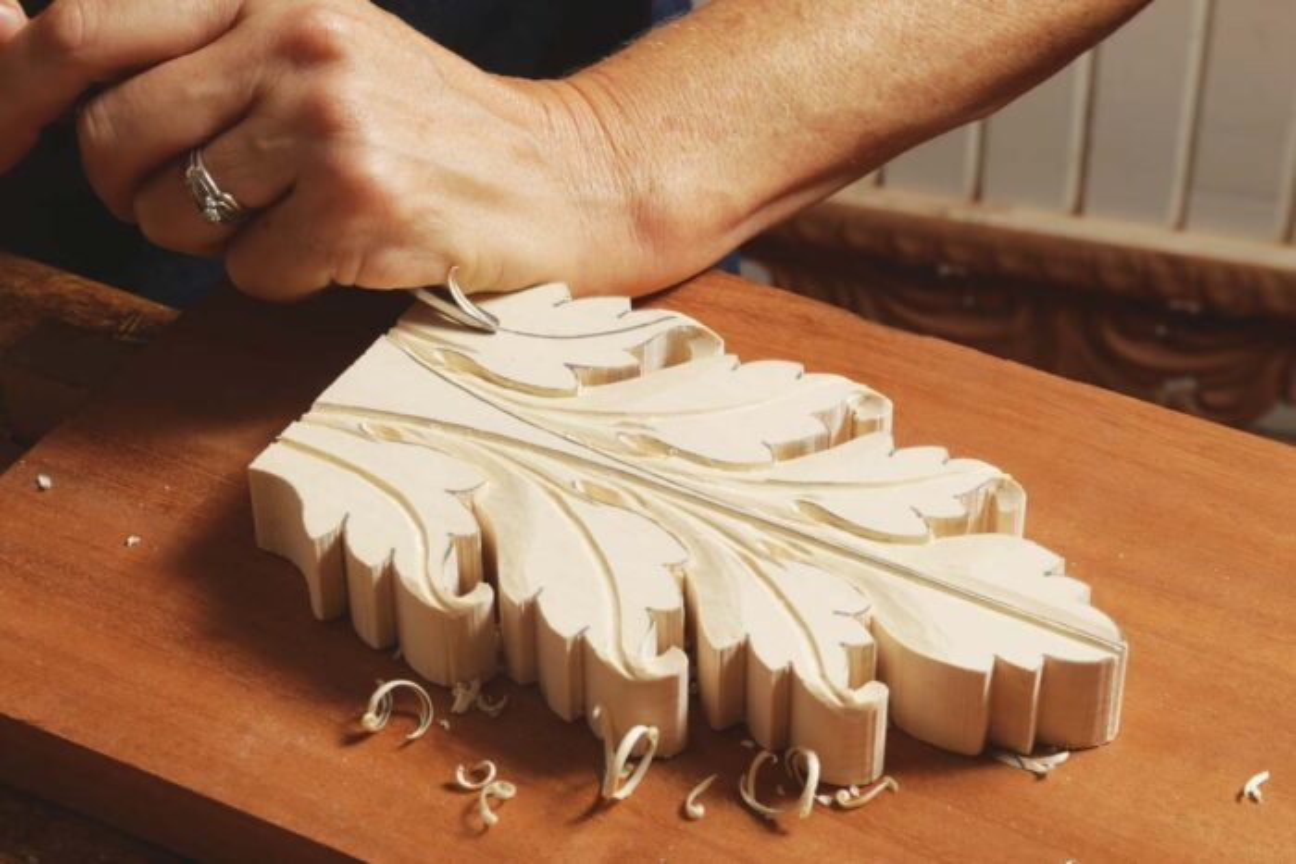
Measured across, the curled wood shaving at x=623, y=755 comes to 13 millimeters.
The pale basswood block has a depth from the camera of 692 millimeters.
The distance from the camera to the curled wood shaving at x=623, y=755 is 656 millimeters.
